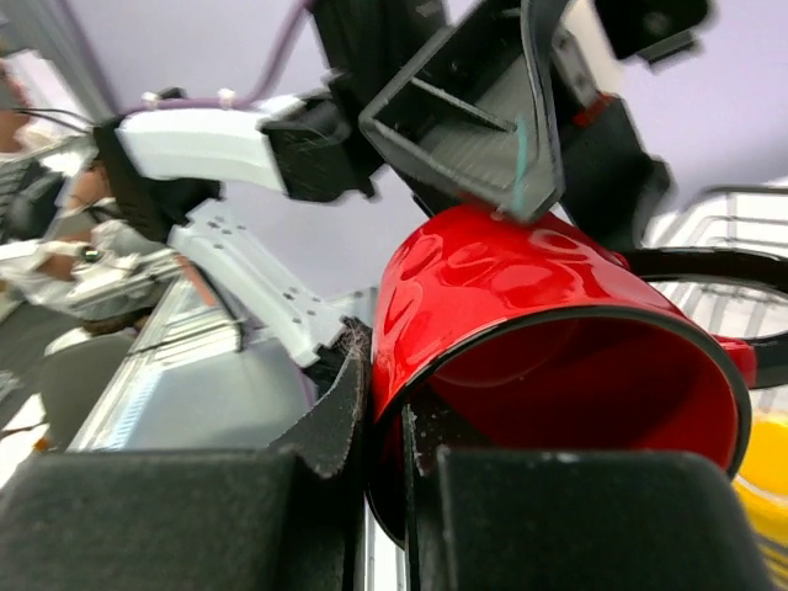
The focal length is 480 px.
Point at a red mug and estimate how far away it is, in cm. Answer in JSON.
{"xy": [518, 345], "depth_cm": 18.6}
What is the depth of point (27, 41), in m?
0.603
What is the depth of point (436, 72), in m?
0.169
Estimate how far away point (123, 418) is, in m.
0.831
